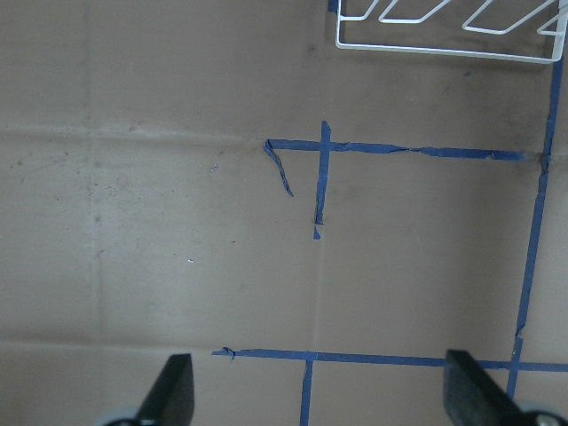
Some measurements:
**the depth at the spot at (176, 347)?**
47.7 centimeters

